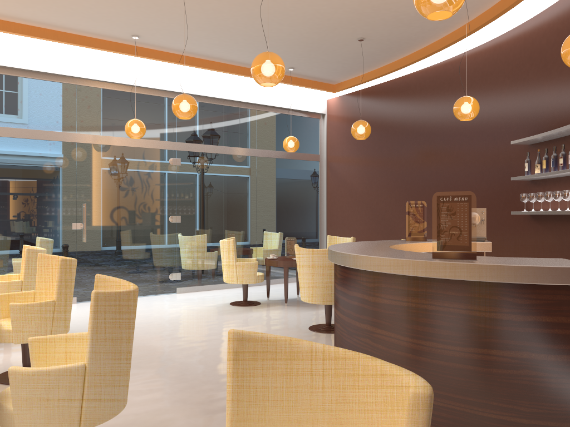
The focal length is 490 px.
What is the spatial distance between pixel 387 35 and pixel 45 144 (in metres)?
5.33

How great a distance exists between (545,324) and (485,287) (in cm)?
35

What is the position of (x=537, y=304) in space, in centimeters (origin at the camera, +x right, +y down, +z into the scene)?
(137, 49, 268)

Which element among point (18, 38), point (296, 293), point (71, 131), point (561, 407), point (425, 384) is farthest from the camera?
point (296, 293)

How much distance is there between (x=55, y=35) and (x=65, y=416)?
6.28 m

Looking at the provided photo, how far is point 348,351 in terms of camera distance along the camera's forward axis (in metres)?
1.41

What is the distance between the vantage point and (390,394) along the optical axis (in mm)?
1208

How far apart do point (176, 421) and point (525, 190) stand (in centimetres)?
503

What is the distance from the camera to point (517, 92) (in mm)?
6341

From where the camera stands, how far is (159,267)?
331 inches

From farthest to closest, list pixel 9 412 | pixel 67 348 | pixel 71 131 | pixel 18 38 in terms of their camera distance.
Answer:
1. pixel 71 131
2. pixel 18 38
3. pixel 67 348
4. pixel 9 412

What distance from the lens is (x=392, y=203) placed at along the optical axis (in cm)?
885

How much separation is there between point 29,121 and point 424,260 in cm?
655

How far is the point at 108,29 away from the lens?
699 cm

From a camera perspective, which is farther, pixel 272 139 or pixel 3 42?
pixel 272 139

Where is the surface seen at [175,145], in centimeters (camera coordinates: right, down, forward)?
(-191, -117, 857)

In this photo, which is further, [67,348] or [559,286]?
[67,348]

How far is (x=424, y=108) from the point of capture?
8169mm

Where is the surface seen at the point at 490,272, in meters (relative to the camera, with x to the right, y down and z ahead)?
(1.13, 0.32, 2.72)

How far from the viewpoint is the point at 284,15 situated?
6.51 metres

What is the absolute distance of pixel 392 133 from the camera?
8.84 m

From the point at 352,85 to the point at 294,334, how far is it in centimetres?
556

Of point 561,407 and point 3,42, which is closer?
point 561,407
